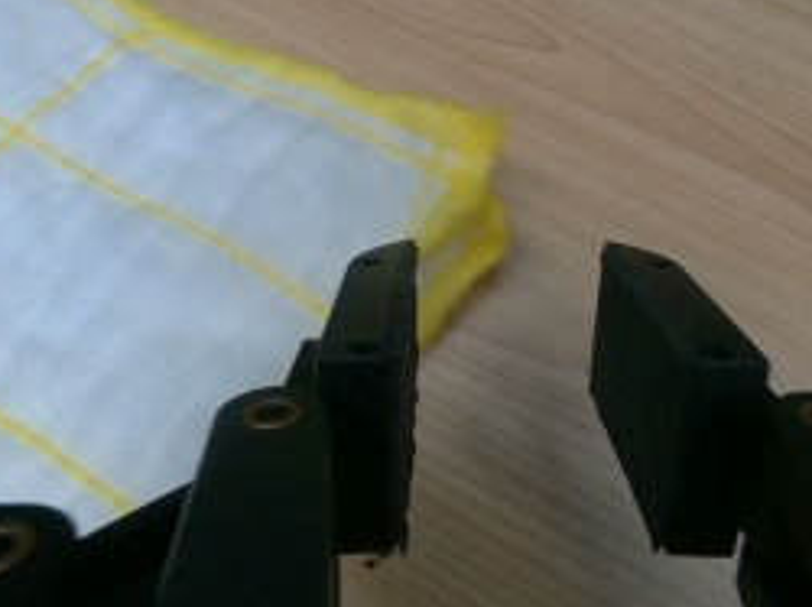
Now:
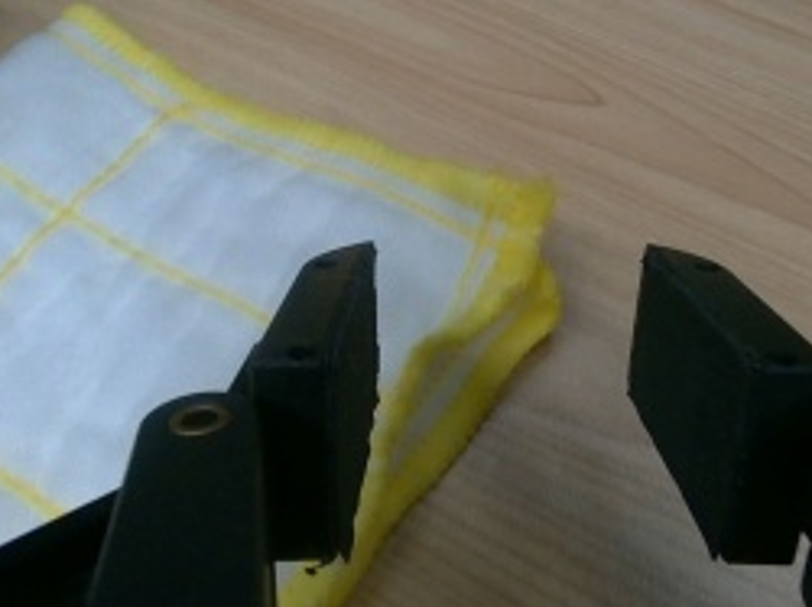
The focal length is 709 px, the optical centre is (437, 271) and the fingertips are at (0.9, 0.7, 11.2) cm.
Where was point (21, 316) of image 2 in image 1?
out of view
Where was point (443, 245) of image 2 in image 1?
[395, 172]
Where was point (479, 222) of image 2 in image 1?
[430, 151]
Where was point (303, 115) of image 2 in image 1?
[261, 47]
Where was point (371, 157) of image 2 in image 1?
[328, 89]
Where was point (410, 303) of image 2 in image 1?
[363, 224]
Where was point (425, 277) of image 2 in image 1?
[377, 202]
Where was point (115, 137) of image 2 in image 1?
[68, 60]
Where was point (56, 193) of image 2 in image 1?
[6, 112]
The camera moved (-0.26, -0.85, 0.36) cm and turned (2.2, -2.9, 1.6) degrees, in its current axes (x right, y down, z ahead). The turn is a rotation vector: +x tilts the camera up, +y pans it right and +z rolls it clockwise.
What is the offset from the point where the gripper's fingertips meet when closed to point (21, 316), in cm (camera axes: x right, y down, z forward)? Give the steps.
In image 1: out of view, so can't triangulate
Estimated depth ≈ 13.6 cm
Right of the camera = (x - centre x) × depth / focal length = (21 - 437) × 13.6 / 709 = -8.0 cm
Down from the camera = (y - centre y) × depth / focal length = (316 - 271) × 13.6 / 709 = 0.9 cm
From the fingertips = (right, down, depth) - fingertips = (-8.0, 0.9, 13.6) - (0.9, 0.7, 11.2) = (-8.9, 0.2, 2.4) cm
Between the fingers? no
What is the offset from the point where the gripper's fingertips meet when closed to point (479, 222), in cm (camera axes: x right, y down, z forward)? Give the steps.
In image 1: (430, 151)
Lens distortion: small
Corrected for the turn = (430, 151) rotated by (-2.2, 2.9, -1.6) degrees = (463, 179)
Shift in y = 179 - 222 = -43 px
Pixels from centre = 179 - 271 = -92 px
Depth = (focal length × move down - pixels from centre × move ahead) / shift = (709 × (-0.85) - (-92) × 0.36) / (-43) = (-602.65 - (-33.12)) / (-43) = -569.53 / (-43) = 13.2 cm
Right of the camera = (x - centre x) × depth / focal length = (479 - 437) × 13.2 / 709 = 0.8 cm
Down from the camera = (y - centre y) × depth / focal length = (222 - 271) × 13.2 / 709 = -0.9 cm
From the fingertips = (right, down, depth) - fingertips = (0.8, -0.9, 13.2) - (0.9, 0.7, 11.2) = (-0.1, -1.6, 2.0) cm
Between the fingers? no
